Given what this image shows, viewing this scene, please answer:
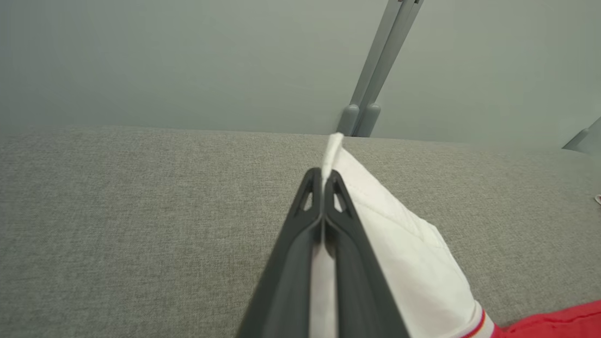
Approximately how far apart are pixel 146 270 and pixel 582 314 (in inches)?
11.76

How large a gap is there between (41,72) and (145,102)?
5.04 inches

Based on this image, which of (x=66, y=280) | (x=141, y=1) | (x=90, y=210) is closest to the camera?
(x=66, y=280)

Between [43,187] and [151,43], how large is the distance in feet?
0.905

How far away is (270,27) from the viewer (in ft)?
1.274

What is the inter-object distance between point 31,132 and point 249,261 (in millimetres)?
197

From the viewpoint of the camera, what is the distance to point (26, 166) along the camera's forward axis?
0.180 meters

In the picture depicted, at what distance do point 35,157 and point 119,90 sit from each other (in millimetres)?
262

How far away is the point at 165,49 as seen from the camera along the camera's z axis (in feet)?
1.246

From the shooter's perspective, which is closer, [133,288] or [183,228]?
[133,288]

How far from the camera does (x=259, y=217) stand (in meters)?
0.188

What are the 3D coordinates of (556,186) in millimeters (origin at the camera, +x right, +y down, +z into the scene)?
(299, 21, 290)

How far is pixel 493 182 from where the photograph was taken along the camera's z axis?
26.9 centimetres

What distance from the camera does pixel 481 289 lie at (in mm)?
180

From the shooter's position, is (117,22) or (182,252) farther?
(117,22)

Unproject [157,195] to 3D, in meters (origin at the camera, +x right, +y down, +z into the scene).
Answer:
(-0.096, 0.018, 0.184)

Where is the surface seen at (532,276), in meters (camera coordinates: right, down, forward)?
(0.181, 0.085, 0.196)

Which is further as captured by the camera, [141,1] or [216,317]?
[141,1]

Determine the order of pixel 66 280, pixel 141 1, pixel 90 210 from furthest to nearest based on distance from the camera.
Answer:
pixel 141 1, pixel 90 210, pixel 66 280

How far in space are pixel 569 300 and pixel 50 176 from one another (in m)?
0.384

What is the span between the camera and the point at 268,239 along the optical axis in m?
0.177

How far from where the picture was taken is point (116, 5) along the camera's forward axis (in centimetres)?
33.0

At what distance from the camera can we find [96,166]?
0.191 m
